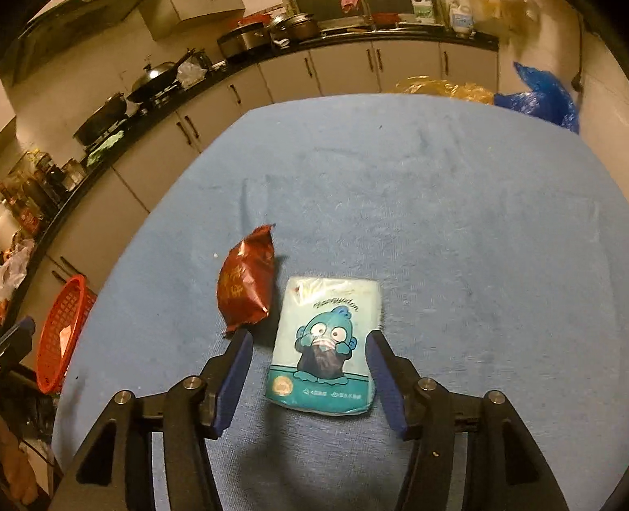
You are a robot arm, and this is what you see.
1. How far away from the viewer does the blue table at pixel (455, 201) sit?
184 mm
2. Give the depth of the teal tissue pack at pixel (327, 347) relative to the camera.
119 mm
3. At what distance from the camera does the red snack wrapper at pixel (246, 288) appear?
139 mm
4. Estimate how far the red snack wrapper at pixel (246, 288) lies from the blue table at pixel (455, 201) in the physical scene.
178 mm
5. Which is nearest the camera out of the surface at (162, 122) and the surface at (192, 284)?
the surface at (192, 284)
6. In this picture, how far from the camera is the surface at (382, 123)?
289 mm
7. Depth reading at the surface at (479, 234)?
159 mm
